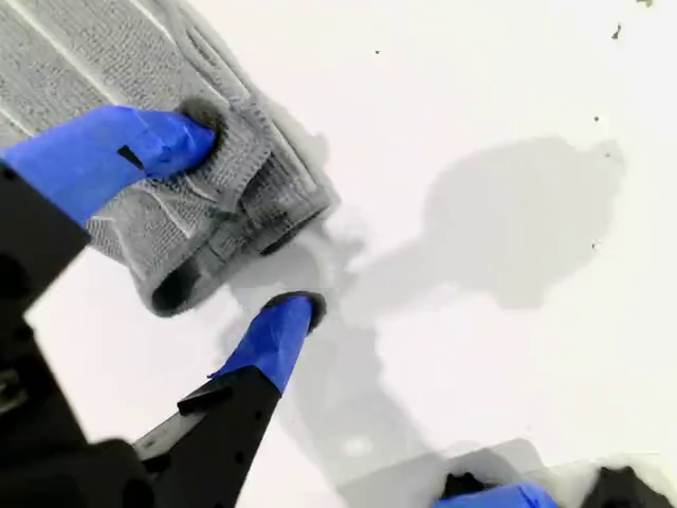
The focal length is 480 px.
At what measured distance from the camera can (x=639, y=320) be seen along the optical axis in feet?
0.488

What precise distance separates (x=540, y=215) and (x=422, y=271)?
1.62 inches

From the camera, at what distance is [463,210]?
156 mm

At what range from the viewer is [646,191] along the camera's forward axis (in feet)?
0.456

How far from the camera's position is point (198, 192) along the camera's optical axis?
0.527ft

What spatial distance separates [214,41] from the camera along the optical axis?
0.159m

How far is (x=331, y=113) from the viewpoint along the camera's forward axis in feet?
0.524

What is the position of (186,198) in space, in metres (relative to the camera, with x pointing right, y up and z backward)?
(-0.053, 0.019, -0.163)

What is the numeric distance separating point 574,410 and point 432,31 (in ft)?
0.426

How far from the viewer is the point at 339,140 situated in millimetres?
162

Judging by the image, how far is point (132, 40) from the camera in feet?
0.525

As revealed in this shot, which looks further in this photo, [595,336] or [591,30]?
[595,336]

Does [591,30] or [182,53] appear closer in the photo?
[591,30]

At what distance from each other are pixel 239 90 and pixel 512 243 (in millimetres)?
103

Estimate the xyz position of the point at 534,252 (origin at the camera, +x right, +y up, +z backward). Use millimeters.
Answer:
(61, 0, -153)

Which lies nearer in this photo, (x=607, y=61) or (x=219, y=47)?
(x=607, y=61)

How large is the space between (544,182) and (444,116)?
1.44 inches

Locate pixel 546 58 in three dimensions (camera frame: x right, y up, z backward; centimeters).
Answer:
(5.7, 5.4, -13.3)

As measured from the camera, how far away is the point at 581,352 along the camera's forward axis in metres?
0.156

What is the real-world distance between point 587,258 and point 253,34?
12.8 centimetres

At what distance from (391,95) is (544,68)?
0.044 meters
